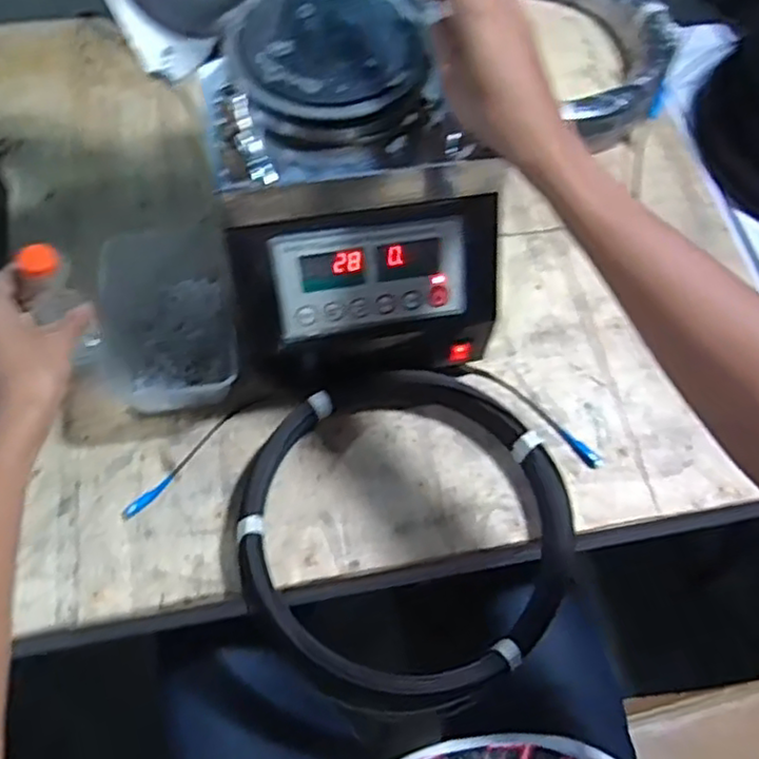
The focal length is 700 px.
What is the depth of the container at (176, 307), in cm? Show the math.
Opposite edges: (162, 227), (162, 413)
Actual size ≈ 17.7 cm
Size in pixels = 413 - 227 = 186 px
Distance = focal length × actual size / size in pixels = 700 × 17.7 / 186 = 66.6 cm
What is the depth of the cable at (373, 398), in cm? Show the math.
Opposite edges: (403, 370), (403, 713)
Actual size ≈ 30.1 cm
Size in pixels = 713 - 370 = 343 px
Distance = focal length × actual size / size in pixels = 700 × 30.1 / 343 = 61.4 cm
